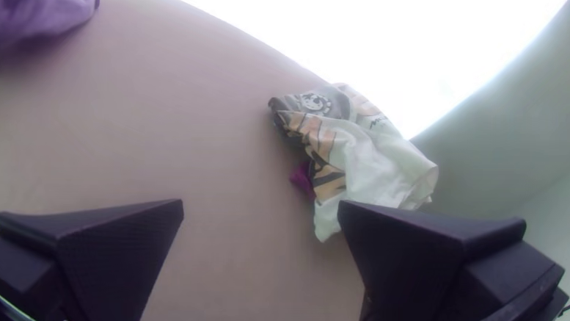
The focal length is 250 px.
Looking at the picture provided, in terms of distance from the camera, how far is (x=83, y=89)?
26.5 cm

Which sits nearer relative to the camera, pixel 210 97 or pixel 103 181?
pixel 103 181

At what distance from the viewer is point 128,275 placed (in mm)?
60

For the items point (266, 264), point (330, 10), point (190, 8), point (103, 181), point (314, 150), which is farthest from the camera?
point (330, 10)

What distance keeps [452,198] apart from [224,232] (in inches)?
27.16

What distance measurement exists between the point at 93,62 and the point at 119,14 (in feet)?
0.48

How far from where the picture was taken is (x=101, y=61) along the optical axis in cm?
29.7

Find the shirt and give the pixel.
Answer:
(13, 18)

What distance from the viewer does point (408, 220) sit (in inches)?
2.57

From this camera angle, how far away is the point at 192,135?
333mm

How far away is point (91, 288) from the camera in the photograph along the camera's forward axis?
0.143ft

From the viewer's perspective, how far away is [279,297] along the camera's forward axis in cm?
29.2

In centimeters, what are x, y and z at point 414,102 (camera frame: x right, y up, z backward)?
(44.2, 18.7, -76.0)

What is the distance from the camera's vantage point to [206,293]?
251 mm

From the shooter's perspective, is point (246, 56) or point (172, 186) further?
point (246, 56)

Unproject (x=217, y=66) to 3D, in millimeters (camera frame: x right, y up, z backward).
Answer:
(-119, 167, -415)

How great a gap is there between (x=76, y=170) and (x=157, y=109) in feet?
0.48

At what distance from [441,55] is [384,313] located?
2.556 feet
